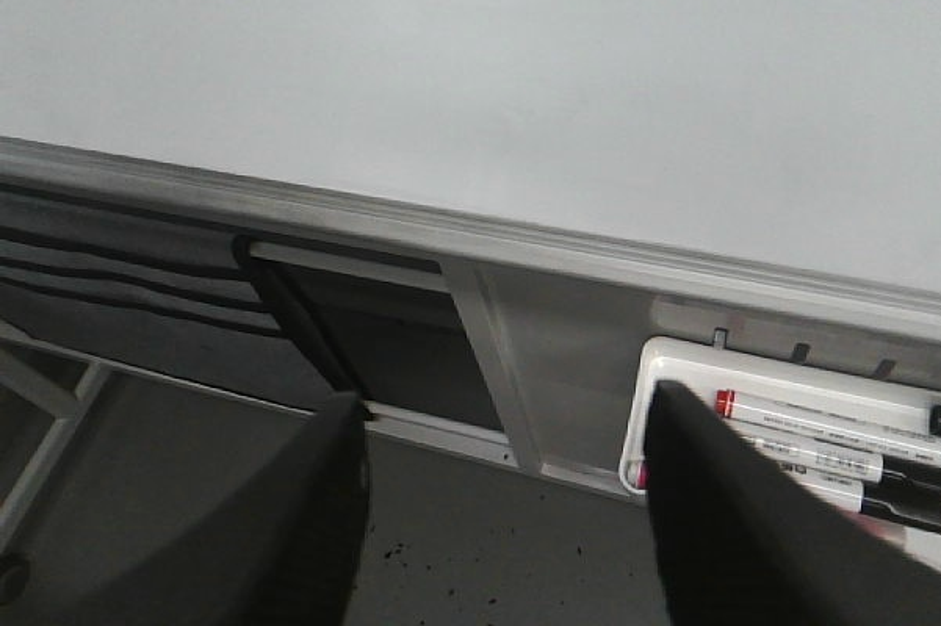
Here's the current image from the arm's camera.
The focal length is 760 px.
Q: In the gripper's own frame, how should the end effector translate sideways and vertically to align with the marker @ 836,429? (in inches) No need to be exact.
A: To center the marker @ 836,429 on the tool axis, the gripper moves 7 inches right and 6 inches down.
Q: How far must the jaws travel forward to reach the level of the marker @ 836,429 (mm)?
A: The marker @ 836,429 lies ahead of the gripper tips, along the gripper axis, by 228 millimeters.
